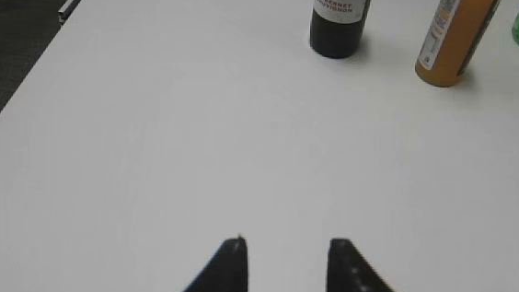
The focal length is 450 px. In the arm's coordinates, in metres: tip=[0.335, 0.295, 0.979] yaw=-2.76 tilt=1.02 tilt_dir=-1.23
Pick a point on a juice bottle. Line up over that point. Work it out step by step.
Juice bottle: at (462, 18)
Going straight down, the gripper lands: below the picture
Offset right in the picture ≈ 0.186 m
Offset up in the picture ≈ 0.336 m
Picture right, in the arm's axes = (cos(yaw), sin(yaw)) = (cos(-2.76), sin(-2.76)) = (-0.928, -0.372)
Picture up, in the arm's axes = (-sin(yaw), cos(yaw)) = (0.372, -0.928)
Move = offset right · picture right + offset up · picture up = 0.186 · (-0.928, -0.372) + 0.336 · (0.372, -0.928) = (-0.048, -0.381) m
New position = tip + move = (0.335, 0.295) + (-0.048, -0.381) = (0.287, -0.086) m
Length of the move = √((-0.048)² + (-0.381)²) = 0.384 m
Lined up before the move (within 0.02 m)? 0.384 ≥ 0.02, so no
